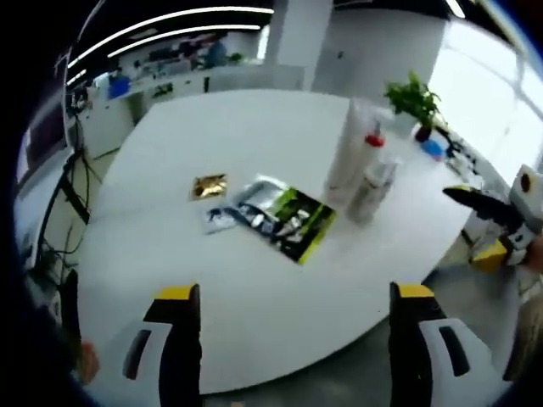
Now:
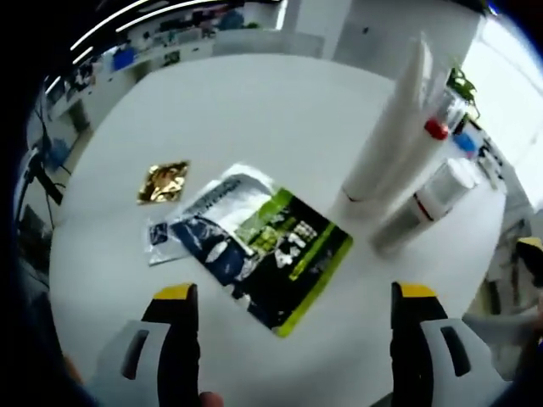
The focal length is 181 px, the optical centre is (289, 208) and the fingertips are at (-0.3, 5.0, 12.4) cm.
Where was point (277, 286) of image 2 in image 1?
[293, 237]
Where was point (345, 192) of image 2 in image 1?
[328, 183]
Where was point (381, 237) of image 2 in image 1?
[352, 207]
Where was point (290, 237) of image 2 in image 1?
[299, 212]
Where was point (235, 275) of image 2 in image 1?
[270, 231]
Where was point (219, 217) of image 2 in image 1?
[255, 203]
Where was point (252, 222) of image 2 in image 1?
[275, 205]
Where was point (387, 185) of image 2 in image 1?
[350, 177]
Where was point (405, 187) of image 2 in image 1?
[363, 178]
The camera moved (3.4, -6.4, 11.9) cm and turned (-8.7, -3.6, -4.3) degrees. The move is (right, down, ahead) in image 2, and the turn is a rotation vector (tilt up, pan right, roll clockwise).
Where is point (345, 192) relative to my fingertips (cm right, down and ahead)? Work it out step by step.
Same point in image 1: (328, 183)
Lens distortion: small
Corrected for the turn = (328, 183) rotated by (8.7, 3.6, 4.3) degrees = (345, 157)
Shift in y = 157 - 192 = -35 px
Pixels from centre = 157 - 208 = -51 px
Depth = (focal length * move down - pixels from centre * move ahead) / shift = (181 * (-6.4) - (-51) * 11.9) / (-35) = (-1158.4 - (-606.9)) / (-35) = -551.5 / (-35) = 15.8 cm
Right of the camera: about 5.1 cm
Down from the camera: about -1.4 cm
Offset = (right, down, depth) - fingertips = (5.1, -1.4, 15.8) - (-0.3, 5.0, 12.4) = (5.4, -6.4, 3.4) cm
Between the fingers? no
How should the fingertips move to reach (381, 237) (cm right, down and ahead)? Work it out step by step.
Same point in image 1: (352, 207)
Lens distortion: small
Corrected for the turn = (352, 207) rotated by (8.7, 3.6, 4.3) degrees = (367, 184)
Shift in y = 184 - 237 = -53 px
Pixels from centre = 184 - 208 = -24 px
Depth = (focal length * move down - pixels from centre * move ahead) / shift = (181 * (-6.4) - (-24) * 11.9) / (-53) = (-1158.4 - (-285.6)) / (-53) = -872.8 / (-53) = 16.5 cm
Right of the camera: about 9.4 cm
Down from the camera: about 3.0 cm
Offset = (right, down, depth) - fingertips = (9.4, 3.0, 16.5) - (-0.3, 5.0, 12.4) = (9.7, -2.0, 4.1) cm
Between the fingers? no
